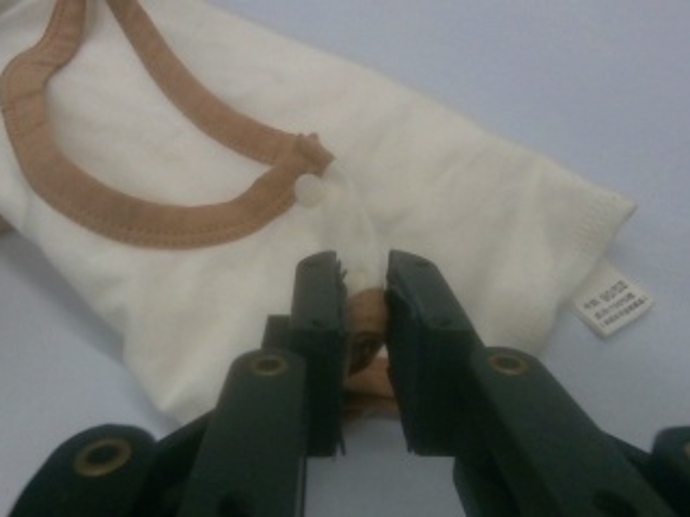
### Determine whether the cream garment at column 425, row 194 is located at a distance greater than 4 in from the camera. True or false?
True

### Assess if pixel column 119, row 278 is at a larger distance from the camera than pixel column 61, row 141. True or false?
False

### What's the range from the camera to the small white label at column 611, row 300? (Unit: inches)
Around 5.7 in

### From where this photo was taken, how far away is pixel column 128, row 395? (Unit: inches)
Around 5.2 in

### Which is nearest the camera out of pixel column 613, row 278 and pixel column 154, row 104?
Pixel column 613, row 278

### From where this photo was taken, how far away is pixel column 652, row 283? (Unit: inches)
Around 5.8 in

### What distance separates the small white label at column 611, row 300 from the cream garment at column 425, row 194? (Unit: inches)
Around 2.5 in

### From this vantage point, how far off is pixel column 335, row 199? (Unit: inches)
Around 5.8 in

